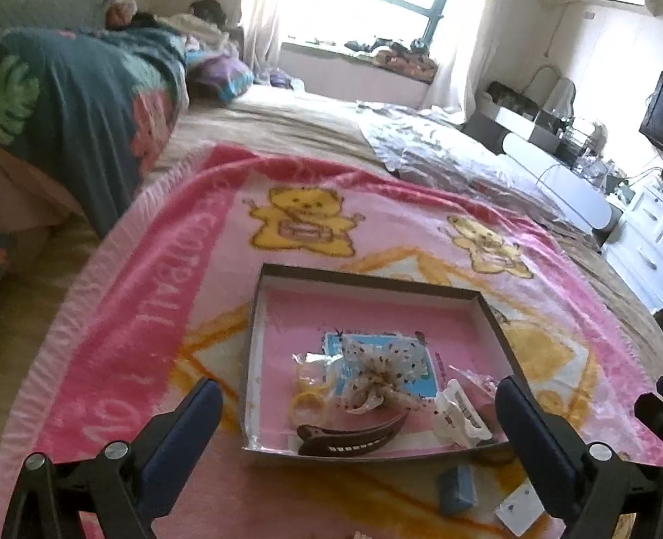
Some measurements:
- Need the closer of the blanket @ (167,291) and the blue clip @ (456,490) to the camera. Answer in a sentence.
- Comparing the blanket @ (167,291) with the blue clip @ (456,490), the nearer to the camera is the blue clip.
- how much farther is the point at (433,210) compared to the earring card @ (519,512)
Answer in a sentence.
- Taking the earring card @ (519,512) as the reference, the point at (433,210) is farther away by 487 mm.
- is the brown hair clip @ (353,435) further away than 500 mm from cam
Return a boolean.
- False
